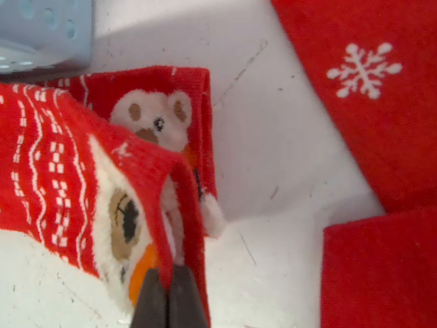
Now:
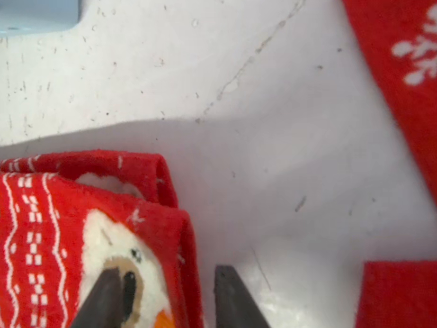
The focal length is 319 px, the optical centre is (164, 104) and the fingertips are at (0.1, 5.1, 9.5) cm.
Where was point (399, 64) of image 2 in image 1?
[332, 83]
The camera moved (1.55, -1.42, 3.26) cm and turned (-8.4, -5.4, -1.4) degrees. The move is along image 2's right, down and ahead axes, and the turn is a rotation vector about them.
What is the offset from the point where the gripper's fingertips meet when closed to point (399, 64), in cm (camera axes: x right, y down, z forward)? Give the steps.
Same point in image 1: (332, 83)
Lens distortion: small
Without the rotation = (332, 83) rotated by (8.4, 5.4, 1.4) degrees = (378, 37)
Disparity in y = 37 − 64 = -27 px
Pixels from centre = 37 − 104 = -67 px
Depth = (focal length × move down − pixels from centre × move ahead) ÷ disparity = (319 × (-1.42) − (-67) × 3.26) ÷ (-27) = (-452.98 − (-218.42)) ÷ (-27) = -234.56 ÷ (-27) = 8.7 cm
Right of the camera = (x − centre x) × depth ÷ focal length = (399 − 164) × 8.7 ÷ 319 = 6.4 cm
Down from the camera = (y − centre y) × depth ÷ focal length = (64 − 104) × 8.7 ÷ 319 = -1.1 cm
Offset = (right, down, depth) − fingertips = (6.4, -1.1, 8.7) − (0.1, 5.1, 9.5) = (6.3, -6.2, -0.8) cm
Is that point where the fingertips would close? no
